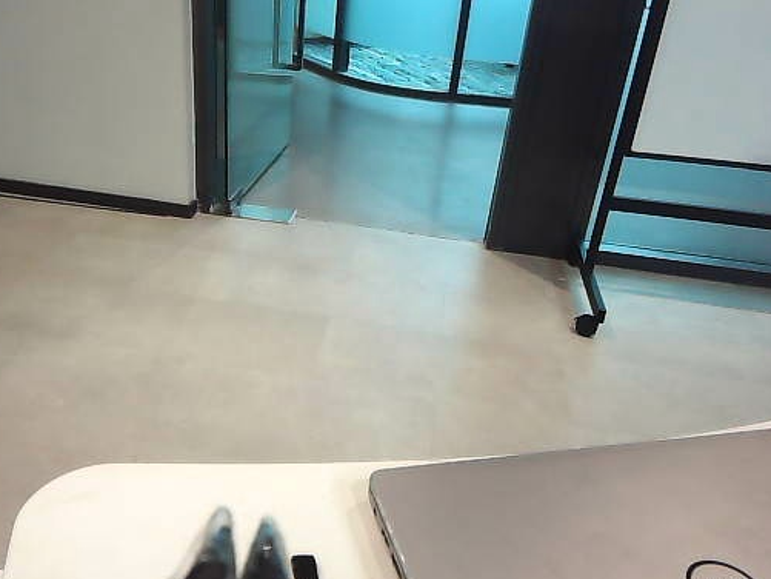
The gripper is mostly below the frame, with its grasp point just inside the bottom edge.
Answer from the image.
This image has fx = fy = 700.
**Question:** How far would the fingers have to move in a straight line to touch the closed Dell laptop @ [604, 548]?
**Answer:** 35.2 centimetres

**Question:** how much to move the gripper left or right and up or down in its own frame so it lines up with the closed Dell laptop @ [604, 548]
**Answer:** right: 16.7 centimetres / down: 23.8 centimetres

